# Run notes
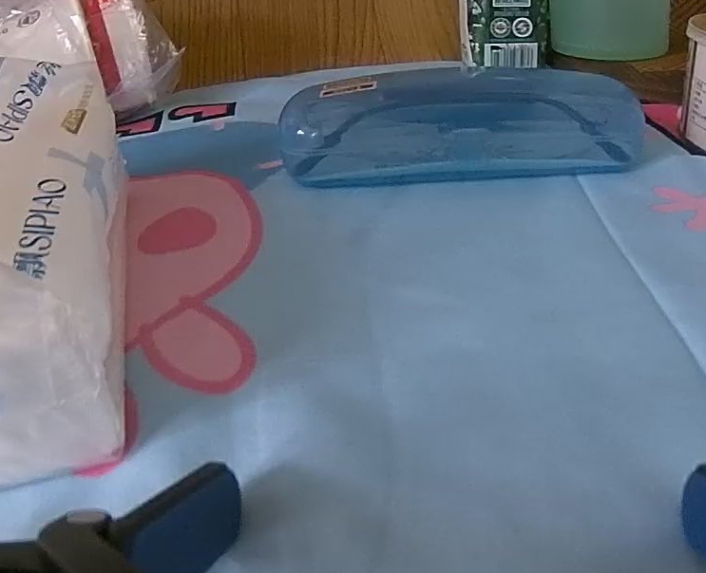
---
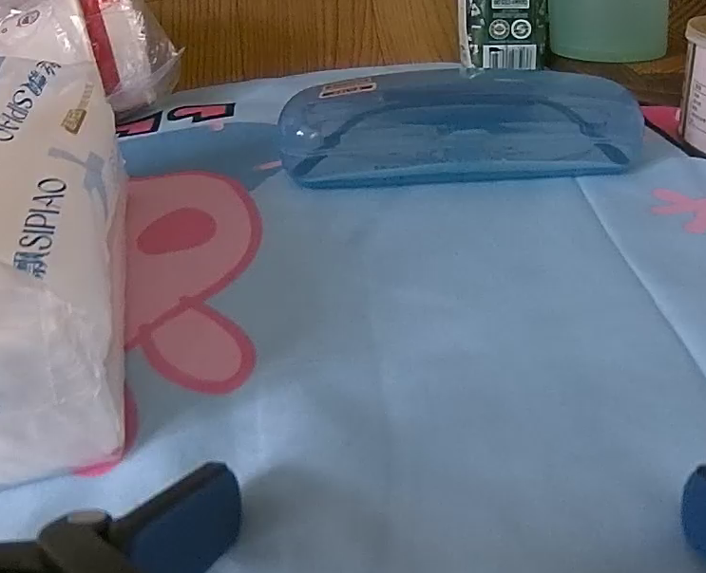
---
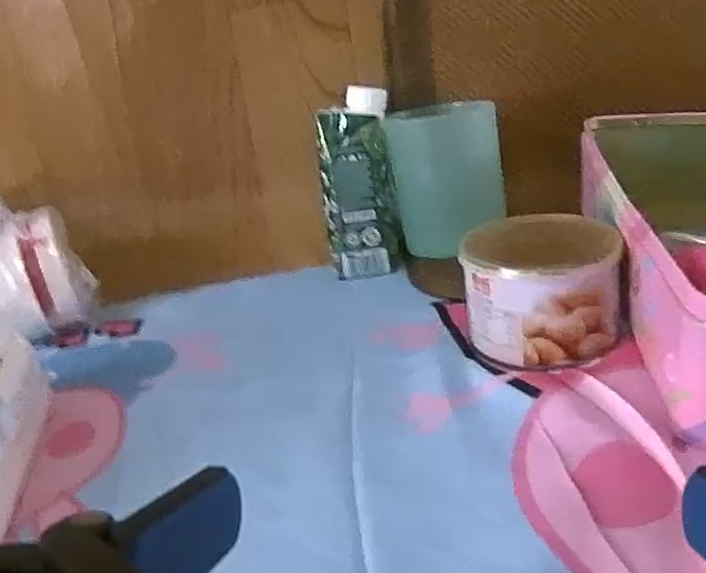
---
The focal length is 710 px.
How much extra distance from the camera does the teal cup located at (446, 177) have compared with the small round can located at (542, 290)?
15.0 centimeters

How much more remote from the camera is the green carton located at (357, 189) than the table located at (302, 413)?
14.9 centimeters

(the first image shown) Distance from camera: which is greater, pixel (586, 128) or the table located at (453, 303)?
Pixel (586, 128)

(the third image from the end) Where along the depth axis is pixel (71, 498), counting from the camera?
16.1 centimeters

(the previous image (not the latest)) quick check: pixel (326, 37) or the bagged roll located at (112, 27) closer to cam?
The bagged roll located at (112, 27)

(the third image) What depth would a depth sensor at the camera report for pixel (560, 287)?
33.7 centimeters

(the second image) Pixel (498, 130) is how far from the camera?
27.8 centimeters

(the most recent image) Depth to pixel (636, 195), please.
52.8 centimeters

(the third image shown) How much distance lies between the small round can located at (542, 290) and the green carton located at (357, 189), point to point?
19.9 centimeters

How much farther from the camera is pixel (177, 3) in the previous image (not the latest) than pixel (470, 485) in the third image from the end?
28.7 centimeters

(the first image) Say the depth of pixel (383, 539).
14.5 centimeters

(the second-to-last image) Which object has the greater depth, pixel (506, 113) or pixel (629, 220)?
Pixel (506, 113)

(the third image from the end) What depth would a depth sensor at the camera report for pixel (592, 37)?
39.7 centimeters

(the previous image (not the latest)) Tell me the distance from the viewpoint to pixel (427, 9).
46.1 centimeters

